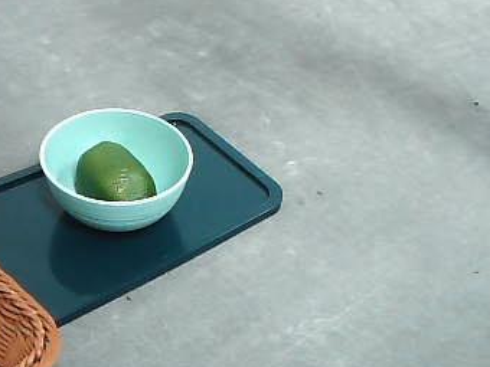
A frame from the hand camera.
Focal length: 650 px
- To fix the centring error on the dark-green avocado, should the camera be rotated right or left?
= left
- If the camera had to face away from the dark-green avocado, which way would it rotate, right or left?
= right
